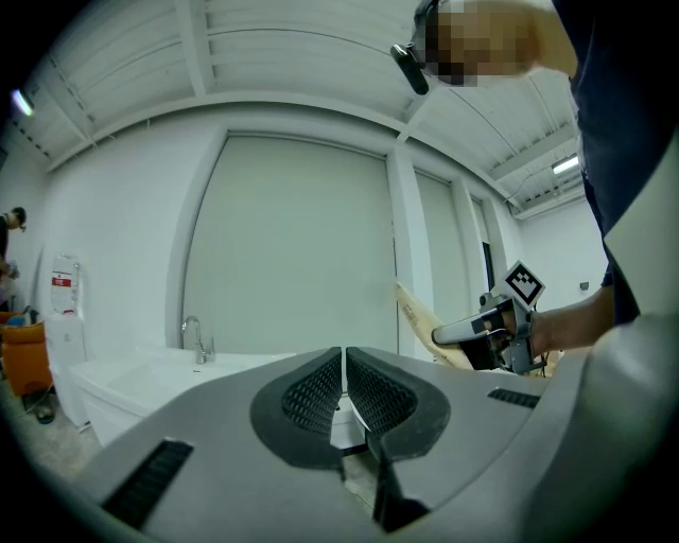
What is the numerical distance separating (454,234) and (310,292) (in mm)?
1663

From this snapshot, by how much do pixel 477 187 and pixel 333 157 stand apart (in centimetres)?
201.4

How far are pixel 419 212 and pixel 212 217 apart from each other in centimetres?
159.3

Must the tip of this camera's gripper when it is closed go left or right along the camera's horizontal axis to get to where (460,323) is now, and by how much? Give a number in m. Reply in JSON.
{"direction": "right", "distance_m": 0.164}

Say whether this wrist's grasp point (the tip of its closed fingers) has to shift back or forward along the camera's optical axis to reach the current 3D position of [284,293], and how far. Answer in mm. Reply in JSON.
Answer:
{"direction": "forward", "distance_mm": 865}

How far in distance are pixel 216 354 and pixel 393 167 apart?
77.06 inches

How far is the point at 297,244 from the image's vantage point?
105.0 centimetres

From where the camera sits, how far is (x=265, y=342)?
890mm

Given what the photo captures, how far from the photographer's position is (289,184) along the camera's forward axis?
1.104 metres

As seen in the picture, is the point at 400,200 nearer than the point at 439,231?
Yes

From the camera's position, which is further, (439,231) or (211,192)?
(439,231)

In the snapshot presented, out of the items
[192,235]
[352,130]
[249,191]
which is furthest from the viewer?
[352,130]

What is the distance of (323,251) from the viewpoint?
42.97 inches

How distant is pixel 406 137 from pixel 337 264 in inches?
57.93

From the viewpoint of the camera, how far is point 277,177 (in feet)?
3.566

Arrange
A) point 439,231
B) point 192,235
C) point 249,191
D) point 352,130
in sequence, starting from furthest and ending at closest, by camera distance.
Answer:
point 439,231, point 352,130, point 249,191, point 192,235

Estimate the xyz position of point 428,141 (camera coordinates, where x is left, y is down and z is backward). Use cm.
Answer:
(-92.0, -134.9, -128.1)

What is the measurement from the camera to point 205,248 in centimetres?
86.7

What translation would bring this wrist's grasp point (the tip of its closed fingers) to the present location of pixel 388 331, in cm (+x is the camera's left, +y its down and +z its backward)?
(-36.0, 40.8, -102.6)

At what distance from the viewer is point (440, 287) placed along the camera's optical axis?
4.478 ft

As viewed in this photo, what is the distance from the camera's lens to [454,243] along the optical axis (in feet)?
5.023

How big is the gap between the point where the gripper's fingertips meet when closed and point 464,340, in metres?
0.193

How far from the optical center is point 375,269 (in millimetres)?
1186

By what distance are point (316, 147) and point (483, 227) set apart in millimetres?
2443

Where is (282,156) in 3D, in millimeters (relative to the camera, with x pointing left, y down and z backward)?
(475, -950, -1128)

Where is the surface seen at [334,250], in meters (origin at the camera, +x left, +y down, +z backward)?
(0.037, -0.138, -1.118)
